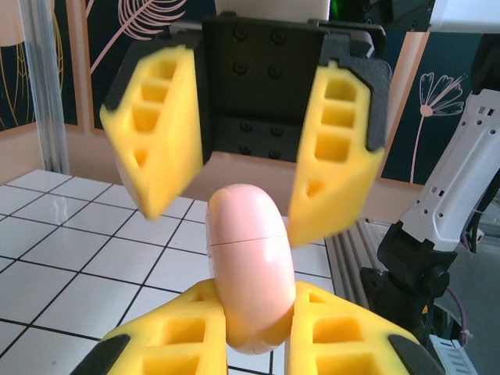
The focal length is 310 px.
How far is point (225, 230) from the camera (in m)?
0.075
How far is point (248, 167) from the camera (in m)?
0.750
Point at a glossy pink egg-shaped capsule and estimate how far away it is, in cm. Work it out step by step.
Location: (250, 266)
Opposite edges: (236, 184), (267, 351)
Size in pixels = √((267 − 236)² + (351 − 184)²) = 170 px
True size ≈ 4.2 cm
Distance from the camera = focal length × true size ÷ size in pixels = 310 × 4.2 ÷ 170 = 7.7 cm
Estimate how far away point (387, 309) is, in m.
0.456
